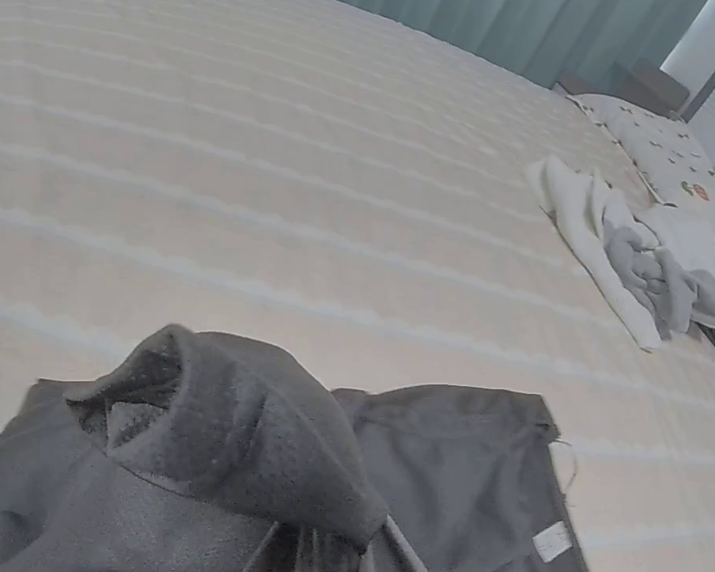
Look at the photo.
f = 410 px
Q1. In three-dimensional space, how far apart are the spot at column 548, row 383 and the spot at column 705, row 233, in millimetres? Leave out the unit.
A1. 458

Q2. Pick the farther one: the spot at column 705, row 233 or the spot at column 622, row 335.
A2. spot at column 705, row 233

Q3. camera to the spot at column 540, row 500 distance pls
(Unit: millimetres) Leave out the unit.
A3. 259

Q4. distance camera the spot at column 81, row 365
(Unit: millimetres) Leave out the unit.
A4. 212

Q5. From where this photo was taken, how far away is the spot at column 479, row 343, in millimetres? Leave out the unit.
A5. 342

